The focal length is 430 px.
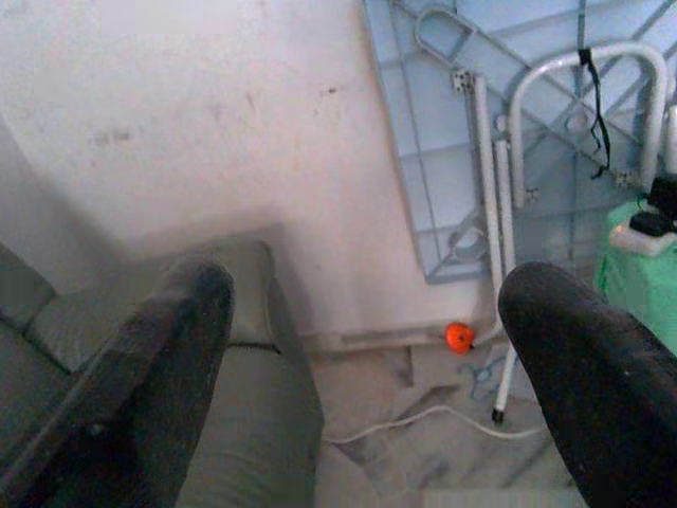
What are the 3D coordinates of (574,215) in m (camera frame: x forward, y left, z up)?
(1.041, -0.561, 0.095)

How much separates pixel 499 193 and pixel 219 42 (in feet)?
2.709

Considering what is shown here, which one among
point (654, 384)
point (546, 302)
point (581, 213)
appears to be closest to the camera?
point (654, 384)

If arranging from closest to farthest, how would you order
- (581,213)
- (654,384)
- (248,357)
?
1. (654,384)
2. (248,357)
3. (581,213)

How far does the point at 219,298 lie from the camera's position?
0.296 ft

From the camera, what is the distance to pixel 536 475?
37.51 inches

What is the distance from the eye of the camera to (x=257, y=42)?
1.132m

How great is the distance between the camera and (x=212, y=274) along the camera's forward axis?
9.3cm

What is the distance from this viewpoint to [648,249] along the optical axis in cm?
55.0

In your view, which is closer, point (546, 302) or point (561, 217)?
point (546, 302)

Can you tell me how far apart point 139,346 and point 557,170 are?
1085 mm

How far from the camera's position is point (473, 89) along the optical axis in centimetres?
90.1

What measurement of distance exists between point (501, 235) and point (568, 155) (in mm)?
228

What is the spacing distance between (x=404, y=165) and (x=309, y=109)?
1.071 feet

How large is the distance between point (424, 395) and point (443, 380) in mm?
76

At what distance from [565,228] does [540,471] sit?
567mm

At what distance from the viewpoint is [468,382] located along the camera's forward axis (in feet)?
4.064

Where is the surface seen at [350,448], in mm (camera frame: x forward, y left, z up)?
(1145, -23, -512)

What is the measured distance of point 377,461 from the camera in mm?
1088

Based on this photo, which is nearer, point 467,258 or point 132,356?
point 132,356

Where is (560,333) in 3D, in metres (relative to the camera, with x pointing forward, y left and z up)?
(0.080, -0.040, -0.015)

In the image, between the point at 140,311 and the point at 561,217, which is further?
the point at 561,217

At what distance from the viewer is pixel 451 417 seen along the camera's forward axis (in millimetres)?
1148
